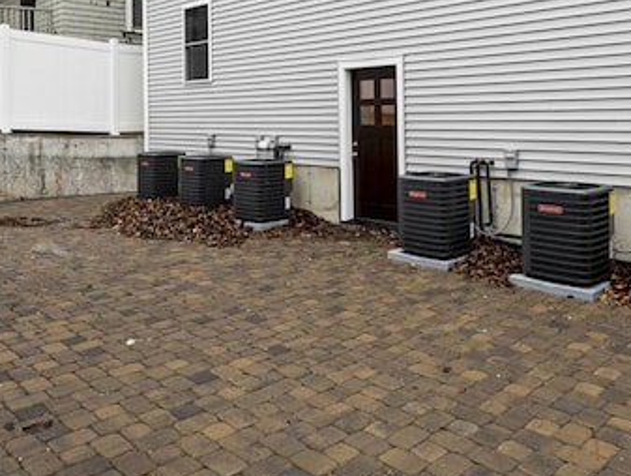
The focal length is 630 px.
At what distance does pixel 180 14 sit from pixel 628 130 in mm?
8530

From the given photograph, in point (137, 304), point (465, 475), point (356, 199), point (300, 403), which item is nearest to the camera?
point (465, 475)

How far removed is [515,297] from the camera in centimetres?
557

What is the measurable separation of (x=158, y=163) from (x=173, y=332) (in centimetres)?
686

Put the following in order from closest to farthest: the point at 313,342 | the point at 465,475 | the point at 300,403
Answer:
the point at 465,475, the point at 300,403, the point at 313,342

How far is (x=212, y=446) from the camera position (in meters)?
3.19

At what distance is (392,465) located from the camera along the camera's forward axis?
2.99 meters

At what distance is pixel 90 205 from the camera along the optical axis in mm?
11139

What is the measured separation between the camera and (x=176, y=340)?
4.63 m

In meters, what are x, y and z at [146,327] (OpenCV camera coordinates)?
(-1.26, 0.64, 4.90)

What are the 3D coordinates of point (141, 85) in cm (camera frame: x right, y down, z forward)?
(-364, -324, 1304)

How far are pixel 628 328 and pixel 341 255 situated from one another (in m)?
3.30

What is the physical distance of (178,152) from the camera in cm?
1148

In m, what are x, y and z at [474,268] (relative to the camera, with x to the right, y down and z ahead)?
(1.63, 0.29, 6.41)

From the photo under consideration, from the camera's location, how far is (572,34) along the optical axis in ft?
20.1

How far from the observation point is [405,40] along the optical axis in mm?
7752

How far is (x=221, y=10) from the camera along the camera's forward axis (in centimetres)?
1049

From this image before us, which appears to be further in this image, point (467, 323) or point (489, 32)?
point (489, 32)

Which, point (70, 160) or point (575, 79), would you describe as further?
point (70, 160)

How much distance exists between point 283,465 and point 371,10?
6566 mm

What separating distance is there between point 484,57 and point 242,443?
5.34 meters

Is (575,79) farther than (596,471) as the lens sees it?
Yes

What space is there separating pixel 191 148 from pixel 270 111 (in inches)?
94.3
